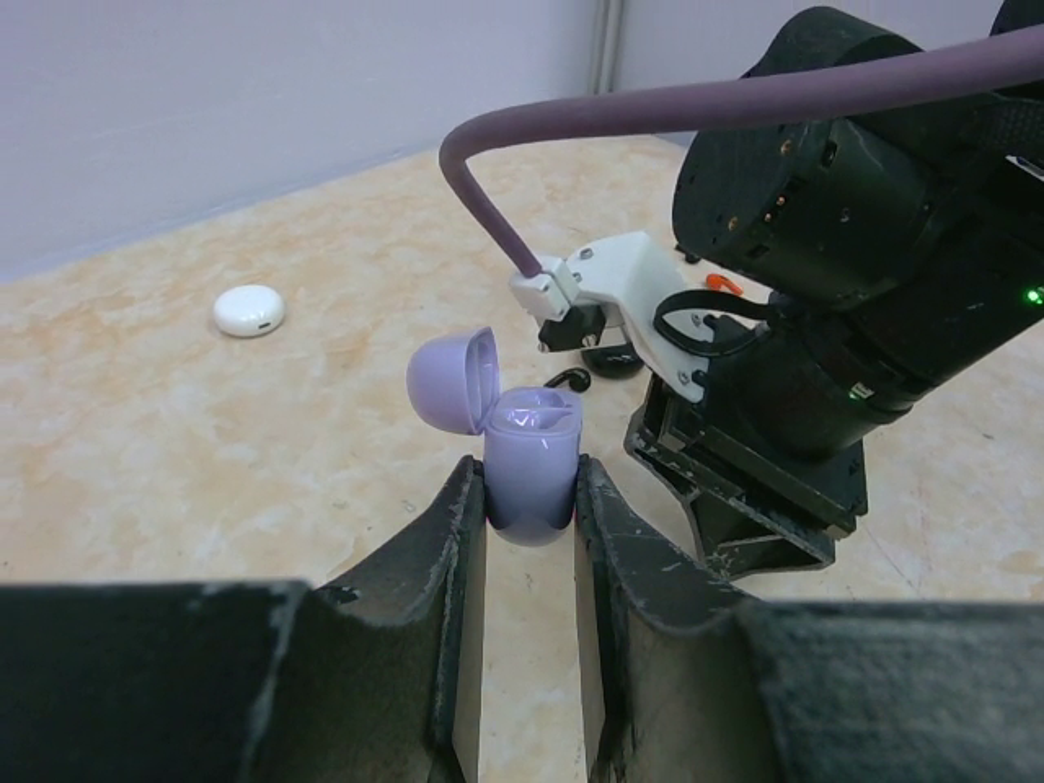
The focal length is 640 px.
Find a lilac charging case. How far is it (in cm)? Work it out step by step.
Position in the image: (527, 424)
Edges: (451, 336), (571, 514)
Size in pixels = sqrt((571 - 451)^2 + (514 - 336)^2) = 215 px
Actual size ≈ 4.6 cm
Distance = focal length * actual size / size in pixels = 640 * 4.6 / 215 = 13.7 cm
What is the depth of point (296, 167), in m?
0.640
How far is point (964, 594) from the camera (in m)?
0.336
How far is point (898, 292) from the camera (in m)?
0.192
